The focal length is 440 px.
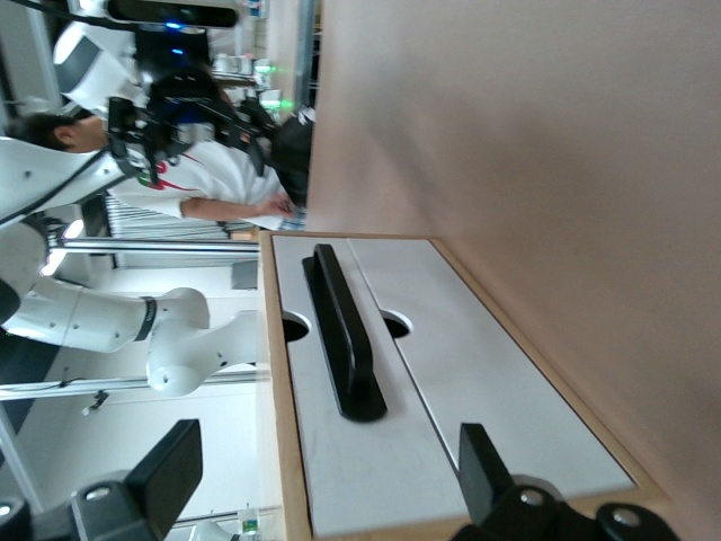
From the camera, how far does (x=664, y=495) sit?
22.8 centimetres

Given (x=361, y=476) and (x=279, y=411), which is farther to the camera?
(x=279, y=411)

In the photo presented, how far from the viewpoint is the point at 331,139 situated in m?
1.076

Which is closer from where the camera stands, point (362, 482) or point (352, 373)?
point (362, 482)

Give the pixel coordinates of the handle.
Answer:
(344, 338)

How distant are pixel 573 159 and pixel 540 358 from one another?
0.471 ft

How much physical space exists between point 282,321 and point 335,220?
0.711 meters

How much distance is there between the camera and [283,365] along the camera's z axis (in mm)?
281

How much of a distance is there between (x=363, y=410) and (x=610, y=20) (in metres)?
0.281

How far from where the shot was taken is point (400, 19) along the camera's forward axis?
24.66 inches

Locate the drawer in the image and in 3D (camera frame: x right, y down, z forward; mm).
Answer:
[296, 372], at (-43, 64, 280)

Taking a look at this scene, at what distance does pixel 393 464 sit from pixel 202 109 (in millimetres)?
384

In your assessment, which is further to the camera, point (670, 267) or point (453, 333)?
point (453, 333)

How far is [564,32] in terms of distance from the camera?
305 millimetres

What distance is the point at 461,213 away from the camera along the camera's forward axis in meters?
0.453

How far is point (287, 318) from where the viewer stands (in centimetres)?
34.0

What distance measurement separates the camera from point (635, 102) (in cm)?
24.8

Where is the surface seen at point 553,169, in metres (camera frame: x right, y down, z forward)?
(0.138, -0.075, 0.316)

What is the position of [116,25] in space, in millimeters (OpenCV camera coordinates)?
(-229, -229, 400)
